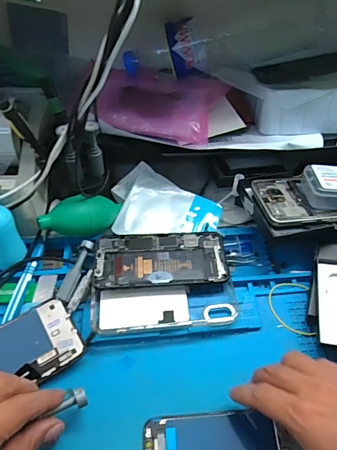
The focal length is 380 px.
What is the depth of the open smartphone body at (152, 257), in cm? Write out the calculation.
Edges: (94, 263), (226, 256)
Actual size ~ 15.0 cm
Apparent size = sqrt((226 - 94)**2 + (263 - 256)**2) = 132 px
Distance from the camera = focal length * actual size / apparent size = 380 * 15.0 / 132 = 43.2 cm
